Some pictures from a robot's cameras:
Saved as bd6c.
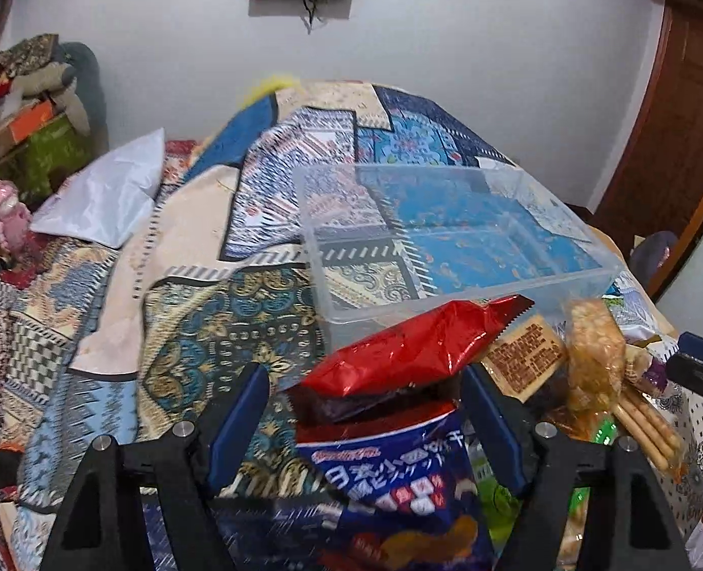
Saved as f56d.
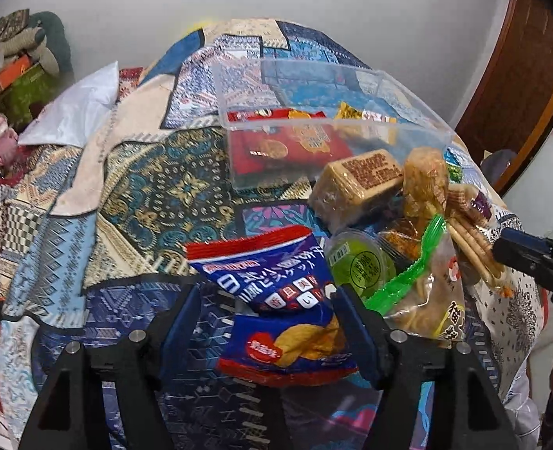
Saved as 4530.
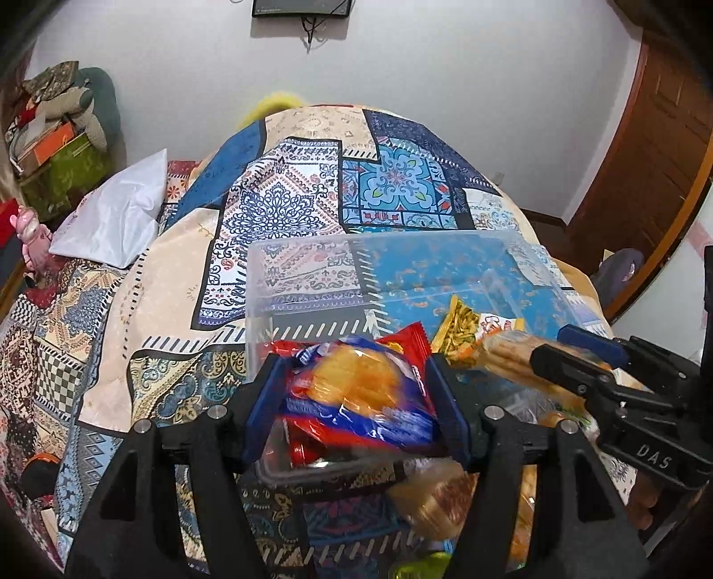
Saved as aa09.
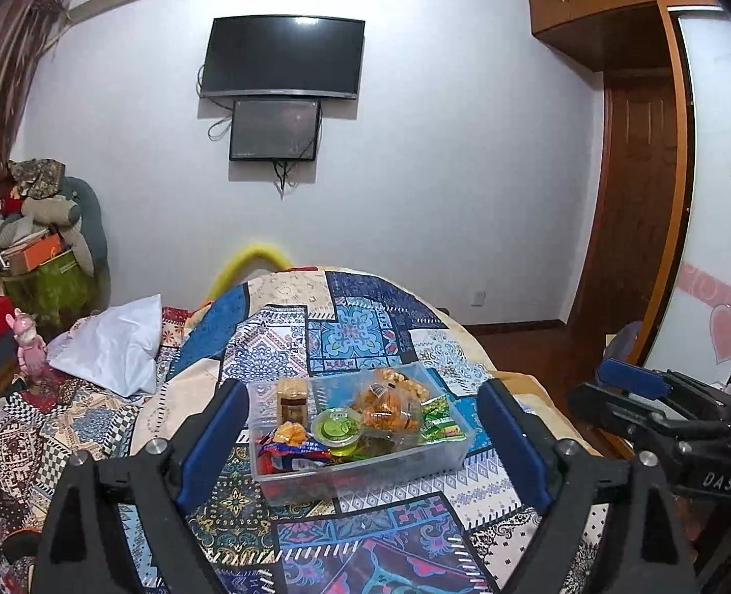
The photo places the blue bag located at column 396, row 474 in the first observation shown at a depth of eleven centimetres.
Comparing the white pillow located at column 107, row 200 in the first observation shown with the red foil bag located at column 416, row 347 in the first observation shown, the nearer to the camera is the red foil bag.
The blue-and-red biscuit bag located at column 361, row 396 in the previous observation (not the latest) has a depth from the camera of eleven centimetres.
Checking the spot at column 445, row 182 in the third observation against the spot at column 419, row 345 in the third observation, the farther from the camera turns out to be the spot at column 445, row 182 in the third observation.
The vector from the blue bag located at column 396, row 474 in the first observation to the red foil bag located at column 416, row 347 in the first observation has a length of five centimetres.
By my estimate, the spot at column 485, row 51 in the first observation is one hundred four centimetres from the camera.
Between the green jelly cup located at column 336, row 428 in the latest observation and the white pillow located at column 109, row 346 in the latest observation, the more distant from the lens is the white pillow.
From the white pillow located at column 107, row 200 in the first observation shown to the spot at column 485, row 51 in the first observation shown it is one hundred fifty-six centimetres.
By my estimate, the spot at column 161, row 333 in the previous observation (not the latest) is twenty-one centimetres from the camera.
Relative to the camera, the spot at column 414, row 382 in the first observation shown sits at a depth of twelve centimetres.
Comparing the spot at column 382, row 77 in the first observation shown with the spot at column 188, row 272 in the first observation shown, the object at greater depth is the spot at column 382, row 77 in the first observation shown.
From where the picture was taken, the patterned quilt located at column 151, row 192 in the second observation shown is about twenty centimetres away.
